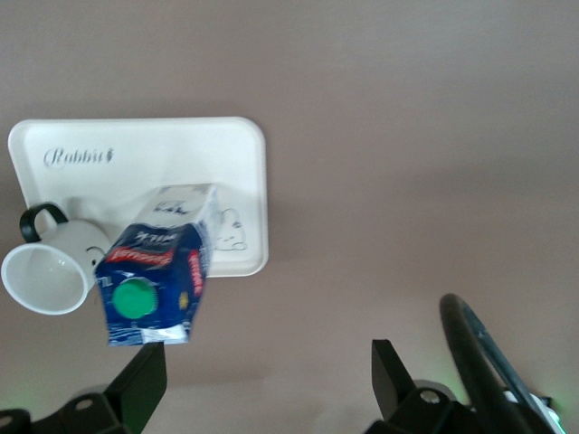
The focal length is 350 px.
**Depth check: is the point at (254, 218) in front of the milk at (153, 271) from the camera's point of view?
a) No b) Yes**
a)

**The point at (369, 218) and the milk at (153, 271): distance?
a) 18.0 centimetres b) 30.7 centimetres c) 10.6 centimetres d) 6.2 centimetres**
b)

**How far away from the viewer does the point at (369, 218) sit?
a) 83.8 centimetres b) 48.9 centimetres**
b)

